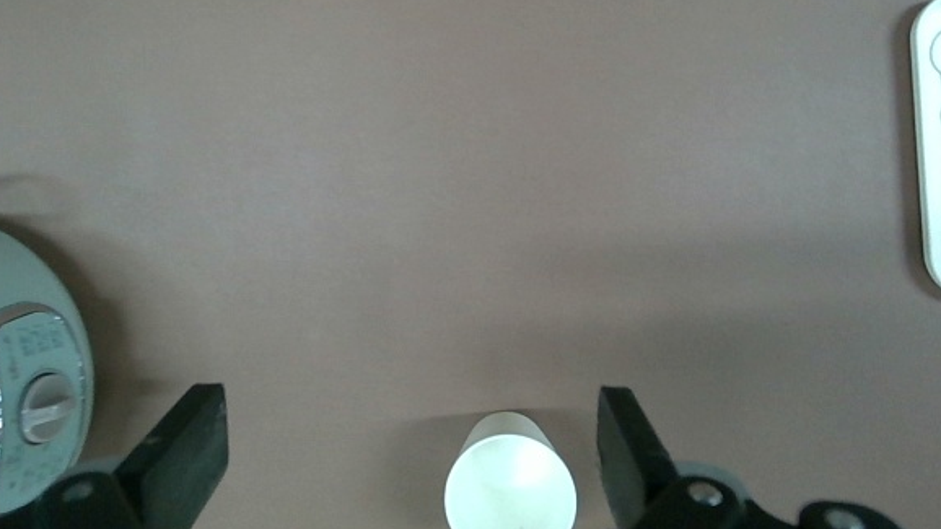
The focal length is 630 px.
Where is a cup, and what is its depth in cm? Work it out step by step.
Location: (508, 500)
Opposite edges: (446, 488), (573, 488)
Apparent size = 573 - 446 = 127 px
Physical size ≈ 7.4 cm
Depth = focal length × physical size / apparent size = 630 × 7.4 / 127 = 36.7 cm
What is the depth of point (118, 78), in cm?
47.6
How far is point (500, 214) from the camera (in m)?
0.462
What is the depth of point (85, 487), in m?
0.104
